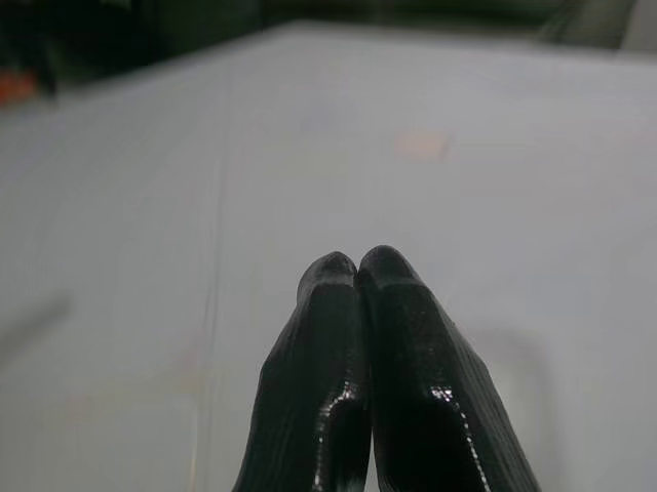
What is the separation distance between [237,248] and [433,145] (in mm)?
193

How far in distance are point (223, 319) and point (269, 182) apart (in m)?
0.129

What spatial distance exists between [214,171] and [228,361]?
0.175 metres

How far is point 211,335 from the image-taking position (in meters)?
0.189

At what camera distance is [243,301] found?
0.205 m

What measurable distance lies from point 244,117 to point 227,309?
0.252 metres

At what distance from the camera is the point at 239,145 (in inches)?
13.77

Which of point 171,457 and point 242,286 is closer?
point 171,457

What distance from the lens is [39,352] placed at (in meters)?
0.184

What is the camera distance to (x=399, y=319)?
6.5 centimetres

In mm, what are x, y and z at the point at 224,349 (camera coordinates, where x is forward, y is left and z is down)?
(183, 46, 48)

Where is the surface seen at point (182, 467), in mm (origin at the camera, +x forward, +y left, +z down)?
(141, 50, 78)

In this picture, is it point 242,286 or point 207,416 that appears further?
point 242,286

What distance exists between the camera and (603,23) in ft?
3.415

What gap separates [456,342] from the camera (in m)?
0.064

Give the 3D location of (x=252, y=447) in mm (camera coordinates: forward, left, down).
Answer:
(61, 11, 30)

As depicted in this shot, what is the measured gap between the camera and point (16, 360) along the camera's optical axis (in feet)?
0.593

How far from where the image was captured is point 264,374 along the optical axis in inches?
2.61

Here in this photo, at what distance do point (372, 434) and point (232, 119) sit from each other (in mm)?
375
